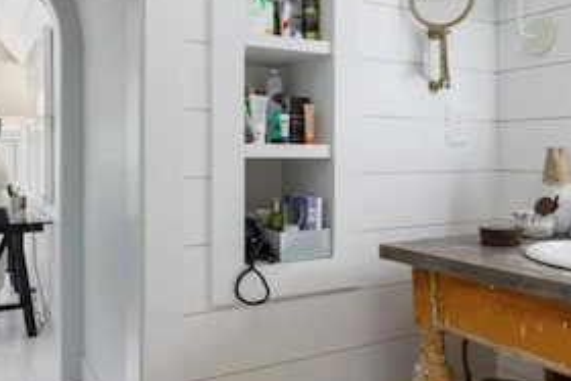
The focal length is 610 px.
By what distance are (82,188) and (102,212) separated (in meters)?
0.59

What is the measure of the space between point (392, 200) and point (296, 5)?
70 cm

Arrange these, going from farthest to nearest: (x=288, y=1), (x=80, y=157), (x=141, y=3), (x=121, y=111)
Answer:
1. (x=80, y=157)
2. (x=121, y=111)
3. (x=288, y=1)
4. (x=141, y=3)

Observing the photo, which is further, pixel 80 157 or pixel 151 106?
pixel 80 157

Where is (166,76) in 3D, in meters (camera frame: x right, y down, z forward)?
(-0.31, -0.30, 1.59)

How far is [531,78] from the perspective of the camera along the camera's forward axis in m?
2.06

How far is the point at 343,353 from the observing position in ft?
6.32

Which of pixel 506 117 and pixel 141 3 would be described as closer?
pixel 141 3

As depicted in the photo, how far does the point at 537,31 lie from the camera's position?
2.01 m

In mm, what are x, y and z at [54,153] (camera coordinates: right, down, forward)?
(-1313, -217, 3513)

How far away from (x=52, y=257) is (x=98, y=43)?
1622 millimetres

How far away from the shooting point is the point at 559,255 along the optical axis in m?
1.52

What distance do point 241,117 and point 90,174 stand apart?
4.99 feet

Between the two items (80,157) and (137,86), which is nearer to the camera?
(137,86)

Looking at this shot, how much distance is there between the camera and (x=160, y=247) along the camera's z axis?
161 cm

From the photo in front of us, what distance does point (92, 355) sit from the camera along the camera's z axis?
2.98 metres

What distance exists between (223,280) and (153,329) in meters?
0.22

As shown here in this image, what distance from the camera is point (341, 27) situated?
1835mm

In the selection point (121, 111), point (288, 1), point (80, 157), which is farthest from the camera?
point (80, 157)

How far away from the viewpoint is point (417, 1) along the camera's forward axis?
1.96 m

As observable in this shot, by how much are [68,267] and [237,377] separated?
1.77m

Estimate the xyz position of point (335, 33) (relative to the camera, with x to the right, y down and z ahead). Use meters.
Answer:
(0.16, -0.48, 1.83)

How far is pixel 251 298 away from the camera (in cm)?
174
